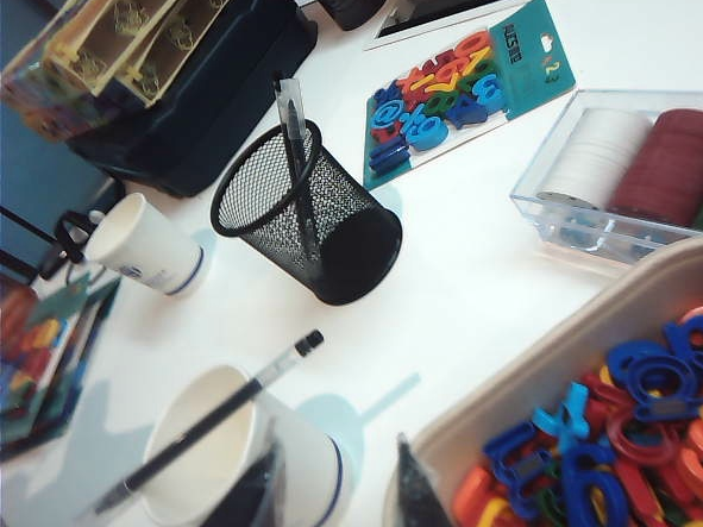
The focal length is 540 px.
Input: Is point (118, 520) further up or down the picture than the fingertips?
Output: down
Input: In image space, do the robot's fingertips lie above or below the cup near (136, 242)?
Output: below
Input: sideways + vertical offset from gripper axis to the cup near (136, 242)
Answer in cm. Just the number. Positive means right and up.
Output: -20.9, -15.9
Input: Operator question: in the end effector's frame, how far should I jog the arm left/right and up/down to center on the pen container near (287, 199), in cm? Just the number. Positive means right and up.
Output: -5.2, -5.8
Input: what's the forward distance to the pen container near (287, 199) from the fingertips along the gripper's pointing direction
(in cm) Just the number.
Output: 20.9
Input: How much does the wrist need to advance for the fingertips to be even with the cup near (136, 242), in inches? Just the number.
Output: 12.7
